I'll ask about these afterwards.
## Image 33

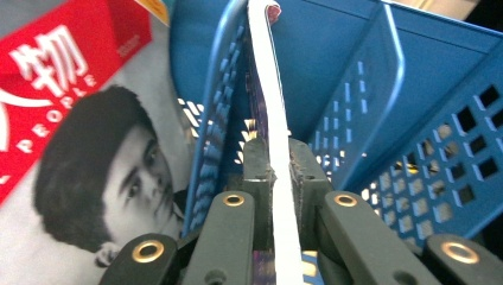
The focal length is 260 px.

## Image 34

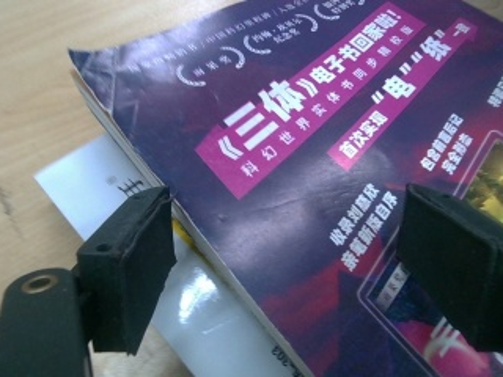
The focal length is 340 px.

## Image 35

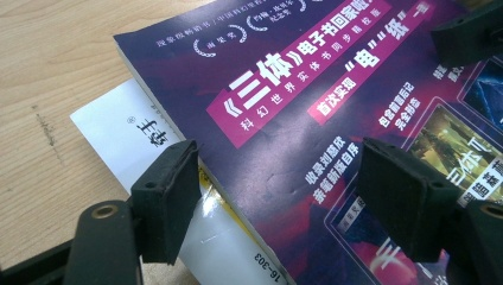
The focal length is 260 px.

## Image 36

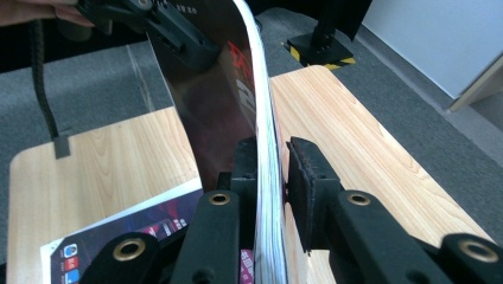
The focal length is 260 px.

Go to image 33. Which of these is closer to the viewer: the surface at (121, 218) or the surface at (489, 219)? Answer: Should be the surface at (489, 219).
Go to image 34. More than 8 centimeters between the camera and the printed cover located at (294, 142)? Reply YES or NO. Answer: YES
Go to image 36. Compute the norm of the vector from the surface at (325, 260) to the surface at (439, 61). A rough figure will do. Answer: Estimated: 143 centimeters.
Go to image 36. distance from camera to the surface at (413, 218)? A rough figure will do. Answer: 38 centimeters or so.
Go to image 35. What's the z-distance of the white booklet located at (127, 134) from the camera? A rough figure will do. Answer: 12 centimeters.
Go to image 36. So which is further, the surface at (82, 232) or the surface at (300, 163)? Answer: Looks like the surface at (82, 232).
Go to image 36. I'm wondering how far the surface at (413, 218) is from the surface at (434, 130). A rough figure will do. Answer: Around 113 centimeters.
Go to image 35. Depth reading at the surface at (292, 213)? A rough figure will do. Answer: It's about 10 centimeters away.
